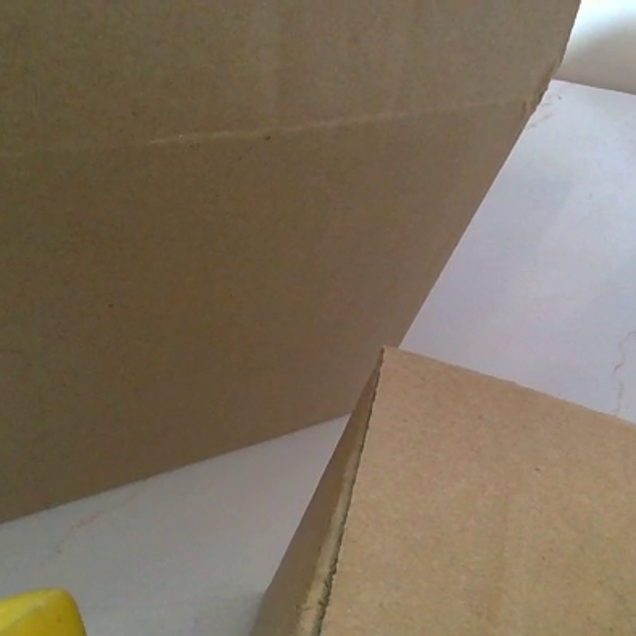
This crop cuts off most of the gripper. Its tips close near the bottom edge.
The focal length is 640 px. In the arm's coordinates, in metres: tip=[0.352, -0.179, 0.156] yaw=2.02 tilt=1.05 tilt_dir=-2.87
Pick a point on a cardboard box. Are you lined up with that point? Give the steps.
Cardboard box: at (506, 567)
Spot straight below the gripper: (394, 621)
Gap right in the picture ≈ 0.013 m
Gap up in the picture ≈ 0.006 m
Picture right, in the arm's axes = (cos(yaw), sin(yaw)) = (cos(2.02), sin(2.02)) = (-0.434, 0.901)
Picture up, in the arm's axes = (-sin(yaw), cos(yaw)) = (-0.901, -0.434)
Move = gap right × picture right + gap up × picture up = 0.013 × (-0.434, 0.901) + 0.006 × (-0.901, -0.434) = (-0.011, 0.009) m
New position = tip + move = (0.352, -0.179) + (-0.011, 0.009) = (0.341, -0.170) m
Distance to move = √((-0.011)² + 0.009²) = 0.014 m
Lined up (within 0.02 m)? 0.014 < 0.02, so yes
